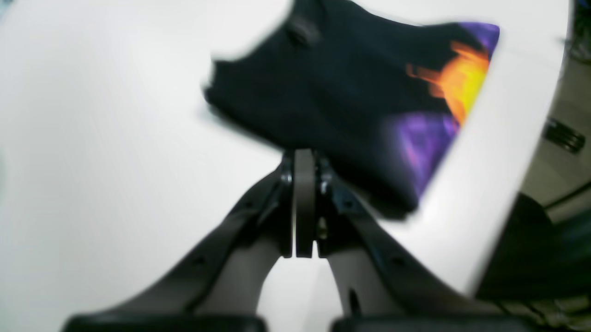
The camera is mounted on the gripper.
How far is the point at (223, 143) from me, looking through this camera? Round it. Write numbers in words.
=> twenty-five centimetres
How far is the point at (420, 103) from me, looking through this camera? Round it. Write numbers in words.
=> twenty-six centimetres
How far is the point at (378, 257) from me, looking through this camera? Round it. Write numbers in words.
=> six centimetres
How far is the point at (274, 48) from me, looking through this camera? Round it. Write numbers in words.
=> thirty centimetres
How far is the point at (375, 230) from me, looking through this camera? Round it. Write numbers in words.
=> seven centimetres
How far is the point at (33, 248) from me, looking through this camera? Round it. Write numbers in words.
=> twenty-two centimetres
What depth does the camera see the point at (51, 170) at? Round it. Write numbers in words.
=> twenty-four centimetres
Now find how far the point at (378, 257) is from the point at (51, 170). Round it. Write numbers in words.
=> thirty-two centimetres
